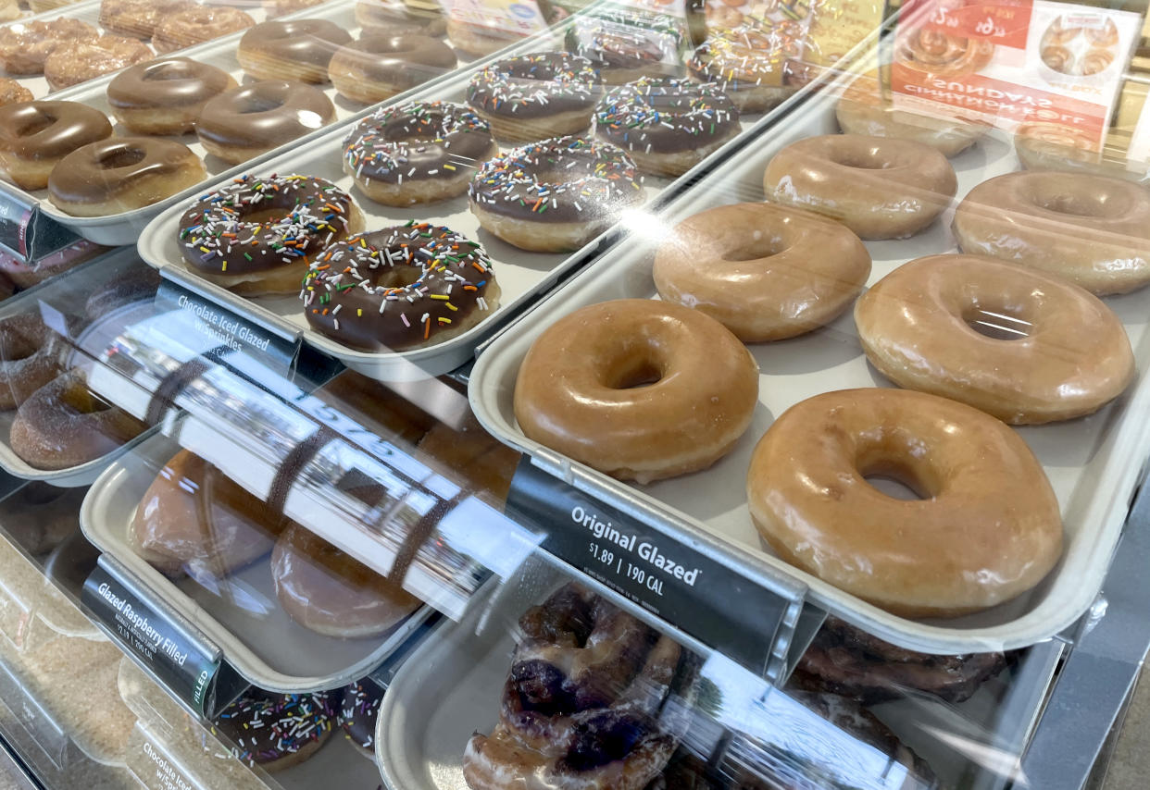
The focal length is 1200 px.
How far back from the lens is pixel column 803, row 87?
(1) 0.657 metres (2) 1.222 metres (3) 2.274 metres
1
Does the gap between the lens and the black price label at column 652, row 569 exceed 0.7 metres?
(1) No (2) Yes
1
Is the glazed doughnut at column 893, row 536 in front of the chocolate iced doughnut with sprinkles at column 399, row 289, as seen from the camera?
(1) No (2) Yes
2
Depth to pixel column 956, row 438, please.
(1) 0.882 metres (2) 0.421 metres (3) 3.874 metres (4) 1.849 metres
2
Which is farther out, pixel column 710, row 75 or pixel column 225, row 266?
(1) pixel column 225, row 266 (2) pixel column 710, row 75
2
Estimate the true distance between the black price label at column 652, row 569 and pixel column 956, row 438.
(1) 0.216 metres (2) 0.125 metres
2
